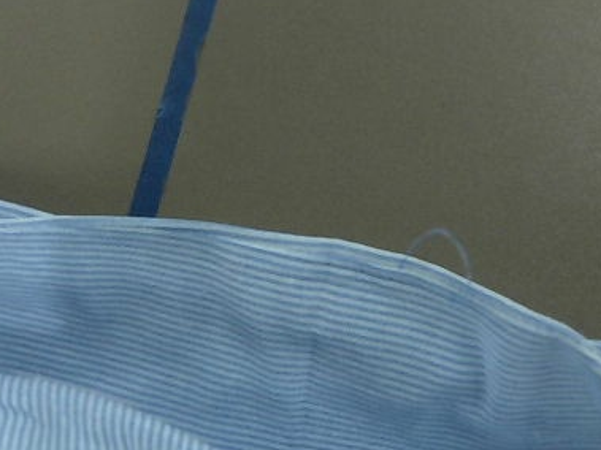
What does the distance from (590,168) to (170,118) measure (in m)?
0.138

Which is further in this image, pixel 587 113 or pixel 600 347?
pixel 587 113

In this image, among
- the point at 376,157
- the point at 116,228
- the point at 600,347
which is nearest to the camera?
the point at 600,347

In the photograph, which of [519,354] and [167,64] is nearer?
[519,354]

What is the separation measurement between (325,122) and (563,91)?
0.076m

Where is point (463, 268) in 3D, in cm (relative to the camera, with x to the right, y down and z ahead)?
(5.0, 1.3, 22.5)

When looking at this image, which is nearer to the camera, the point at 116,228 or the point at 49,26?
the point at 116,228

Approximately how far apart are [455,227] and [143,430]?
11.4cm

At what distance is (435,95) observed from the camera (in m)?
0.236

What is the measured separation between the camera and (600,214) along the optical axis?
0.222 metres

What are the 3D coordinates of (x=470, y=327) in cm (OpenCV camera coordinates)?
(4.5, 2.7, 19.6)

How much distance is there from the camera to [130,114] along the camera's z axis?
0.252 m

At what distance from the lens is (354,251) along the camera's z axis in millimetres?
202

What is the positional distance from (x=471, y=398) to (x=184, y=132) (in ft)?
0.413

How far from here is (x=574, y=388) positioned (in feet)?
0.624

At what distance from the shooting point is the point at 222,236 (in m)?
0.208

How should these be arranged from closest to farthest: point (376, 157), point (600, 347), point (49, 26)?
point (600, 347) → point (376, 157) → point (49, 26)

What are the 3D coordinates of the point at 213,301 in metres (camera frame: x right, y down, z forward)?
(-0.025, 0.022, 0.213)

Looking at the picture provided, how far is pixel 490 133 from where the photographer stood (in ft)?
0.759

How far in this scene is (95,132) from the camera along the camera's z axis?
25.3cm

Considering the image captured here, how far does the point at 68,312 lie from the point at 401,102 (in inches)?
4.88

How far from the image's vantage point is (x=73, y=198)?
0.824 feet

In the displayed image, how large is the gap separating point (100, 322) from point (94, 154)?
0.201 feet
